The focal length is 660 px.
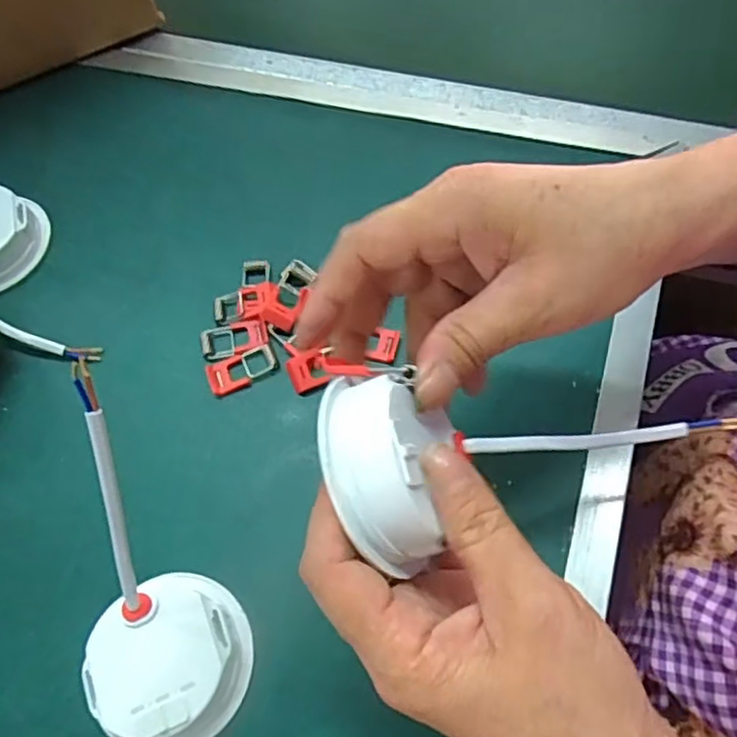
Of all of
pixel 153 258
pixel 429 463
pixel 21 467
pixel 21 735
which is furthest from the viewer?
pixel 153 258

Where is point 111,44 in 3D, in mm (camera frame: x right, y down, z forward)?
(-185, -233, 471)

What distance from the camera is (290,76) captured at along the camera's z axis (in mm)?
452

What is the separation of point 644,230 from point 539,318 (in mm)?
42

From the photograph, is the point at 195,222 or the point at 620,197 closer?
the point at 620,197

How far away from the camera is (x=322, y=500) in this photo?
0.684 ft

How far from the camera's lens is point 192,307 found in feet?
1.23

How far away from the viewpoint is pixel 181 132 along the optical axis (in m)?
0.44

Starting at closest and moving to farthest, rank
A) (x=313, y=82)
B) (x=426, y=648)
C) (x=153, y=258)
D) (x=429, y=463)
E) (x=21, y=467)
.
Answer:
(x=426, y=648) < (x=429, y=463) < (x=21, y=467) < (x=153, y=258) < (x=313, y=82)

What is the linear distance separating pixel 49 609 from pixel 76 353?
133 mm

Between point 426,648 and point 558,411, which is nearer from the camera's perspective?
point 426,648

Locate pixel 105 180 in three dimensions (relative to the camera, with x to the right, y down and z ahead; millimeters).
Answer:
(-171, -122, 427)

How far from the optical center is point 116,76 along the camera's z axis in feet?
1.51

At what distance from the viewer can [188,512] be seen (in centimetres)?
32.5

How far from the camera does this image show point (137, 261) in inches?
15.63

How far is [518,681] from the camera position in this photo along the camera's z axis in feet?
0.61

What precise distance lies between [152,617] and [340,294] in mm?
162

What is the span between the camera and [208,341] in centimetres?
35.7

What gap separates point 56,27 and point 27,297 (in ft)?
0.64

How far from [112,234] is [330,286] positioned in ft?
0.77

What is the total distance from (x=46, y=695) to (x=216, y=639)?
8.2 centimetres

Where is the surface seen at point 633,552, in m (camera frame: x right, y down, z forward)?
(0.150, 0.104, 0.372)

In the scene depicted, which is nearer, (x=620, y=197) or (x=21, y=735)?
(x=620, y=197)
